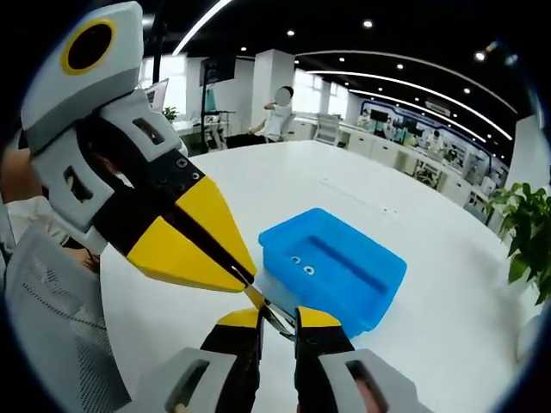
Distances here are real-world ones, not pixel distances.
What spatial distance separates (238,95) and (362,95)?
157.53 inches

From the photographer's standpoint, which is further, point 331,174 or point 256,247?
point 331,174

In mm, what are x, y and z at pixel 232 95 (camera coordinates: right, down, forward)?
(-1038, -2800, 3338)

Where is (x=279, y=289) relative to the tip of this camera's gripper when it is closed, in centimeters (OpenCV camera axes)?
(-0.2, 2.7, 9.1)

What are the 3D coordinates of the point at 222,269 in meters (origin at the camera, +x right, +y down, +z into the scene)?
(-0.021, 0.020, 0.067)

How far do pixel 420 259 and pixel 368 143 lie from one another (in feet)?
7.82

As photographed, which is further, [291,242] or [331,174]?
[331,174]

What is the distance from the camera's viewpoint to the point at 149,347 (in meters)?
0.12

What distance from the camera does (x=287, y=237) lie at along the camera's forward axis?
259 mm

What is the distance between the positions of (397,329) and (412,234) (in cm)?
25.7

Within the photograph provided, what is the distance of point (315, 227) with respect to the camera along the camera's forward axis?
290mm

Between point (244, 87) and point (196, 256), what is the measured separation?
4.59 m

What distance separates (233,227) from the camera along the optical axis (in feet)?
0.24

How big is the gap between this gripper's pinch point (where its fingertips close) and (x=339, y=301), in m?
0.07

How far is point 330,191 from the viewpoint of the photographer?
0.46 metres

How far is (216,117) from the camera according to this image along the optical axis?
6.142ft

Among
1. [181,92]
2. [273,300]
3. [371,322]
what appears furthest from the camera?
[181,92]

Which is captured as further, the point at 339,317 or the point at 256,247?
the point at 256,247

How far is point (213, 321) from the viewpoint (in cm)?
17.2

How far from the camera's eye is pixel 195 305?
0.602 ft

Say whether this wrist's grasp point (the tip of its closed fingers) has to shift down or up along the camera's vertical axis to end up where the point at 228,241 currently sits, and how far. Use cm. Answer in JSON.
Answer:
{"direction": "up", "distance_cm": 5.3}

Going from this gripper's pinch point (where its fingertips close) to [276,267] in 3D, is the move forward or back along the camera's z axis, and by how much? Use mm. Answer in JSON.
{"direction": "forward", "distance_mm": 89}

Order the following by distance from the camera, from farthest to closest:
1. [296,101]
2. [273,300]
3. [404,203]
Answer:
[296,101] > [404,203] > [273,300]

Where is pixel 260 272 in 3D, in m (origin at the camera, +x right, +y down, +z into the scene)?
(-0.024, 0.072, 0.237)

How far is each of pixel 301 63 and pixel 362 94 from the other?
96.45 inches

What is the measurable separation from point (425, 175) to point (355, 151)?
2522mm

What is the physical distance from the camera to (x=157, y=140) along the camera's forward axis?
2.82 inches
